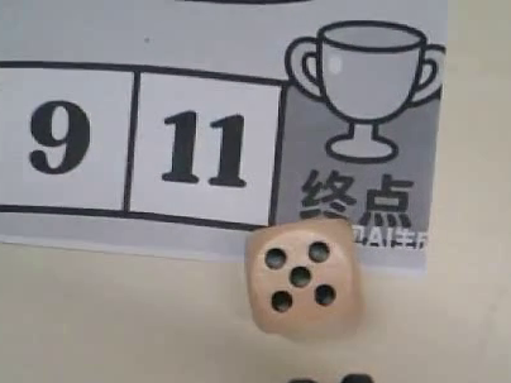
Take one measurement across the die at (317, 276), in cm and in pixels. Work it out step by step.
Real span ≈ 3.0 cm
Edges: (247, 285), (360, 272)
Apparent span = √((360 - 247)² + (285 - 272)²) = 114 px
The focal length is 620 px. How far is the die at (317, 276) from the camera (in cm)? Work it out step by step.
Depth = focal length · real span / apparent span = 620 · 3.0 / 114 = 16.3 cm
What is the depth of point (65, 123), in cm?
19.7
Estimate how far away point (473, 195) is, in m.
0.189
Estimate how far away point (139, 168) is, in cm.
19.5
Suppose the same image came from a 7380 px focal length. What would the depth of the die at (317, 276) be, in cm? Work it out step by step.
Depth = focal length · real span / apparent span = 7380 · 3.0 / 114 = 194.2 cm
